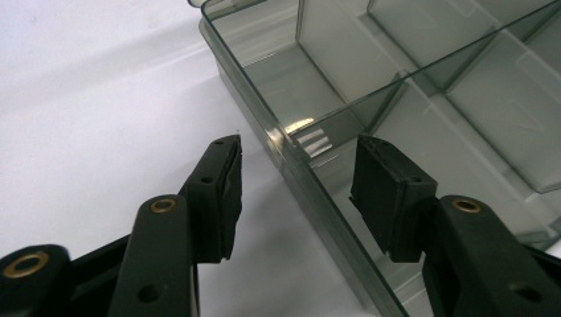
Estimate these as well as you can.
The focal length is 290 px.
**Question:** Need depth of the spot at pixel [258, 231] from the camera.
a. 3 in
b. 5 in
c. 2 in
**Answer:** b.

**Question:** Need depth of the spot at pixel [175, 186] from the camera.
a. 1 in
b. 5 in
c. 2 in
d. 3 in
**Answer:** b.

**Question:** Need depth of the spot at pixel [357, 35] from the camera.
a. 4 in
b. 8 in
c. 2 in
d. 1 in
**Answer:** a.

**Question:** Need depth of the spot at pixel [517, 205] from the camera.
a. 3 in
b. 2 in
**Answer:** a.

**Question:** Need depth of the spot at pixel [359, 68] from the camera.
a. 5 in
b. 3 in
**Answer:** a.

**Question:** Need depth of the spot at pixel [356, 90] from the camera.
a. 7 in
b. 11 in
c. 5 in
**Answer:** c.

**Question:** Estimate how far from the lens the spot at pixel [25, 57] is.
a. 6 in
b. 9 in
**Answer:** a.

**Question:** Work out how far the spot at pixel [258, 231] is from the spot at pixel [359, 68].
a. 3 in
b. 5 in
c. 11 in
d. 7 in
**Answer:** a.

